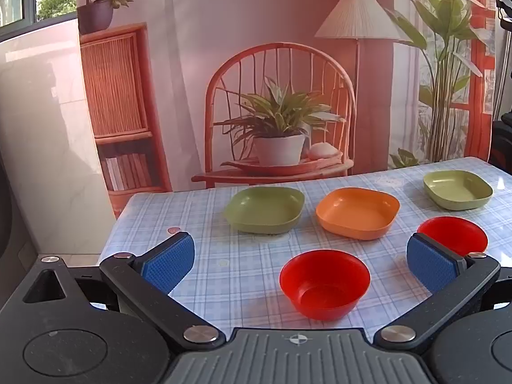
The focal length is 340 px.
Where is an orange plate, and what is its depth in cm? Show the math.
Location: (351, 212)
Endpoints: (318, 204), (393, 221)
Apparent span = sqrt((393 - 318)**2 + (221 - 204)**2) = 77 px
Physical span ~ 14.7 cm
Depth = focal length * physical span / apparent span = 340 * 14.7 / 77 = 64.9 cm
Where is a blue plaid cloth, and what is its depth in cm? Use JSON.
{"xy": [232, 288], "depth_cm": 46.6}
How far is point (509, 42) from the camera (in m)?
1.25
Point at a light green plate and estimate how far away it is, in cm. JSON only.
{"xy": [453, 189], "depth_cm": 71.1}
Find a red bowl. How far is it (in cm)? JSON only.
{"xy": [458, 234], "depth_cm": 51.0}
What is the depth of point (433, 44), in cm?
90.2
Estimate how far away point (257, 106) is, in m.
0.88
